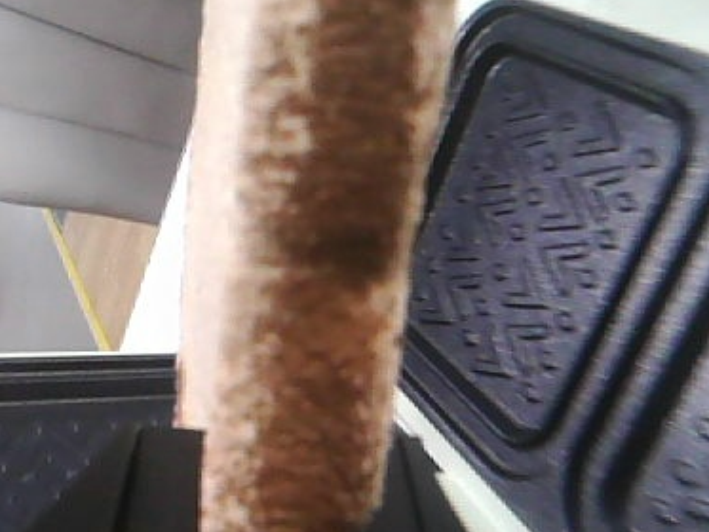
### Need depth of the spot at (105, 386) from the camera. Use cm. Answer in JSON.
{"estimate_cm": 32.2}

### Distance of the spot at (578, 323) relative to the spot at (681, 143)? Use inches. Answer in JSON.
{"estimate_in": 2.3}

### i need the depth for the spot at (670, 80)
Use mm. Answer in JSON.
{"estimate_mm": 264}

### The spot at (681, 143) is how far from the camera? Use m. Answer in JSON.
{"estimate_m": 0.259}

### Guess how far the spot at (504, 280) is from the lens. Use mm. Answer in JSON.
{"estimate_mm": 308}

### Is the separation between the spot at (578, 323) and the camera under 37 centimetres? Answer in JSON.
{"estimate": true}

